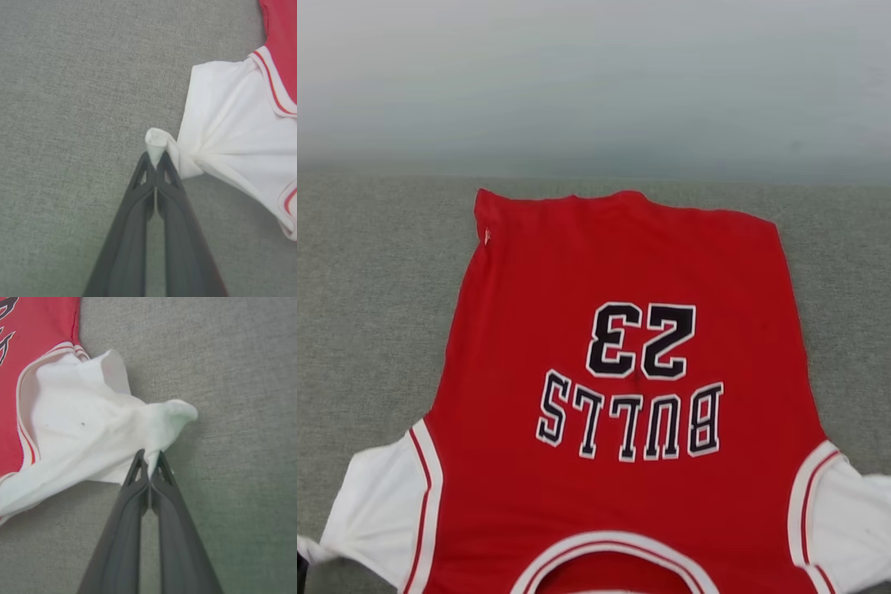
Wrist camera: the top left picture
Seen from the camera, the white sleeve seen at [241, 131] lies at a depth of 14.3 centimetres.
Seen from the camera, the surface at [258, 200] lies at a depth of 13.1 centimetres.
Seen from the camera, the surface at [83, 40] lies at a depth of 16.7 centimetres.
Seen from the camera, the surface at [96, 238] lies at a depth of 12.7 centimetres.
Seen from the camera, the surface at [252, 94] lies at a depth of 15.1 centimetres.
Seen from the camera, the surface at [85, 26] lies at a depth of 17.3 centimetres.
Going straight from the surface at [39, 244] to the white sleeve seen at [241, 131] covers 14.9 centimetres.
